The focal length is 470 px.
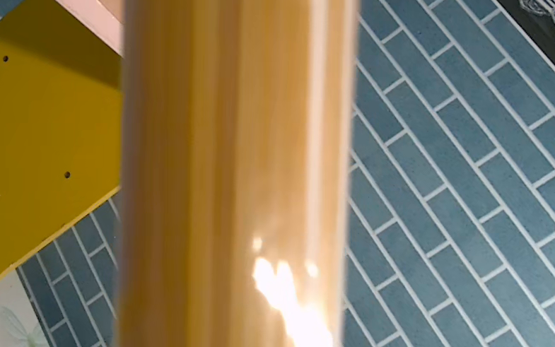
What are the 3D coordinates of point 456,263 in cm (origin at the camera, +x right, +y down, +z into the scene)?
(24.1, 11.8, 69.9)

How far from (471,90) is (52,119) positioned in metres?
0.575

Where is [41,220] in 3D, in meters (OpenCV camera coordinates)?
(-0.219, 0.041, 0.411)

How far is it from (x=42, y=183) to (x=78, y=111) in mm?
70

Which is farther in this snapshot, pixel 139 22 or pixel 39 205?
pixel 39 205

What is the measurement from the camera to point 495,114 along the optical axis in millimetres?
718

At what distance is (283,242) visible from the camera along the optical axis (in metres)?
0.066

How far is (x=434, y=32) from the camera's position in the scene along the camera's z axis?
0.746 m

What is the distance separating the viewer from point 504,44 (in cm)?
72.9

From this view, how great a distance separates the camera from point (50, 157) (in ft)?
1.362

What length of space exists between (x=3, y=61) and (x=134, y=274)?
1.481 ft

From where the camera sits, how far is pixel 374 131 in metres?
0.737

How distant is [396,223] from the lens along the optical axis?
715 mm

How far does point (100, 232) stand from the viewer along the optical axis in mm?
772

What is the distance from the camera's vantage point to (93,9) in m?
0.195

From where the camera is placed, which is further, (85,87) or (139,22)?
(85,87)

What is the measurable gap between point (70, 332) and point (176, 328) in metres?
0.802

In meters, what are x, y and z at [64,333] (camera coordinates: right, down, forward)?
(-0.361, 0.251, 0.755)

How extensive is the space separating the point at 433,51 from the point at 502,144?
156 mm

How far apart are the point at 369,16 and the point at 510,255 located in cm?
37.9
